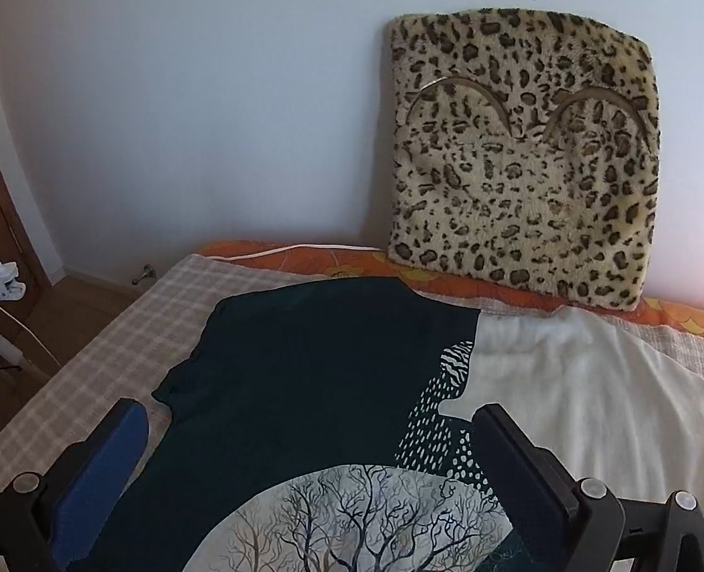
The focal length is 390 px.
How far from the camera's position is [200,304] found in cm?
51.1

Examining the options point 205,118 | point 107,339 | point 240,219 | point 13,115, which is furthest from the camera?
point 13,115

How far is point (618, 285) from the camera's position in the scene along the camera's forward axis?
0.410m

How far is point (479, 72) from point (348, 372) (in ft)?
1.292

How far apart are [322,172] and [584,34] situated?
1.548ft

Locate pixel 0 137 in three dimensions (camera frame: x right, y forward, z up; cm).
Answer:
(-134.3, 97.8, 59.7)

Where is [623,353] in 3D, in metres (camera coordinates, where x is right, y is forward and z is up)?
(0.304, 0.353, -0.072)

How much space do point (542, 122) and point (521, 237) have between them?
149 millimetres

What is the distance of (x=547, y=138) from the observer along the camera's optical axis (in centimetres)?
42.3

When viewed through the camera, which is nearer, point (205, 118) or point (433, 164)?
point (433, 164)

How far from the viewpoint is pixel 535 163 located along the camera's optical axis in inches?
17.19

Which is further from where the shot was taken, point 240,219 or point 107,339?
point 240,219

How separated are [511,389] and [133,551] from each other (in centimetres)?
36.0

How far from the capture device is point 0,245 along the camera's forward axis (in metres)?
1.080

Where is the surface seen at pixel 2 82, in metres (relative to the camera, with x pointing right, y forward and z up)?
(-1.269, 0.861, 0.778)

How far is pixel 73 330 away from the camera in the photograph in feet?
3.543

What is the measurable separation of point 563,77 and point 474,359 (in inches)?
13.86

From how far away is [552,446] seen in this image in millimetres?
283

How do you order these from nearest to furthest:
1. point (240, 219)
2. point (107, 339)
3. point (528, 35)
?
point (528, 35) < point (107, 339) < point (240, 219)

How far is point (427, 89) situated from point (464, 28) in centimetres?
10.0

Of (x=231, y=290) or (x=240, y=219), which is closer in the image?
(x=231, y=290)

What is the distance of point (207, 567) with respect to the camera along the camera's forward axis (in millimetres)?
217

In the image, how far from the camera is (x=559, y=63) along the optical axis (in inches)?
14.63
